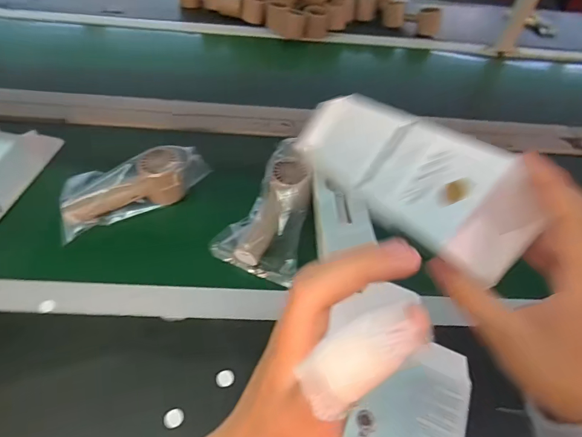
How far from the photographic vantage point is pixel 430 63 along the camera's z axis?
1.115 meters

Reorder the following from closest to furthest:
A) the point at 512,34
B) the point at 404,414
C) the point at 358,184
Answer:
the point at 358,184 < the point at 404,414 < the point at 512,34

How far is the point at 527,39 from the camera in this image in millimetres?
1201

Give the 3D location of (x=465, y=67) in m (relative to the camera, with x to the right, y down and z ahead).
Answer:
(0.459, -0.398, 1.092)

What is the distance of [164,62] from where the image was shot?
4.234 ft

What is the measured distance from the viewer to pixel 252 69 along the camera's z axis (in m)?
1.185

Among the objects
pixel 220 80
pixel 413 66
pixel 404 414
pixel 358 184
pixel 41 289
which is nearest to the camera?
pixel 358 184

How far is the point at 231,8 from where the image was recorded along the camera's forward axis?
39.37 inches

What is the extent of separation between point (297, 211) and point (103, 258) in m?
0.409

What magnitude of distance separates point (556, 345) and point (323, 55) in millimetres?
1026

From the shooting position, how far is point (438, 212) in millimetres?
225

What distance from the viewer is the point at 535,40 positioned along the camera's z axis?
3.873ft

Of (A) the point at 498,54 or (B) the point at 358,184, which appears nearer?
(B) the point at 358,184

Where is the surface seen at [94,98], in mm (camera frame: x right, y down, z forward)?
(-382, -233, 769)

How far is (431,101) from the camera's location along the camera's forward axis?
1.192 m

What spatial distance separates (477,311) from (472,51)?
1.007m

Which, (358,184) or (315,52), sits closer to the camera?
(358,184)

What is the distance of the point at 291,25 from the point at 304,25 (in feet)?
0.106

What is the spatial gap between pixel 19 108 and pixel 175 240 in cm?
36.0

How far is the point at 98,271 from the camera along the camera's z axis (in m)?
0.720

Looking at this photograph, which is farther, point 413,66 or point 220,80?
point 220,80

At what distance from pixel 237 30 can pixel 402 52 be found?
17.52 inches

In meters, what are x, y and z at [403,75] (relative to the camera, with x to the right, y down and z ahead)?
(0.314, -0.400, 1.153)
